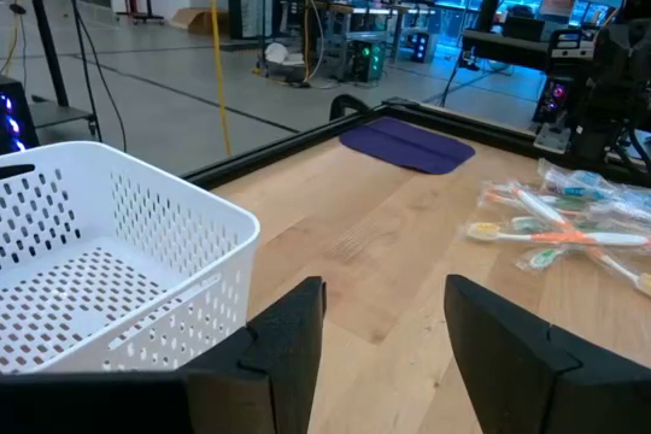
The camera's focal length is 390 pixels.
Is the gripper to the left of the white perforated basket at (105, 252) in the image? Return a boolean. false
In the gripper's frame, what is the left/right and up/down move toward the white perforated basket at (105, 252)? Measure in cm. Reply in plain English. Move 20.7 centimeters to the left and 7.7 centimeters down.
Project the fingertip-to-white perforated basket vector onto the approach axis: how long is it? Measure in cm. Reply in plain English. Approximately 19.2 centimeters.
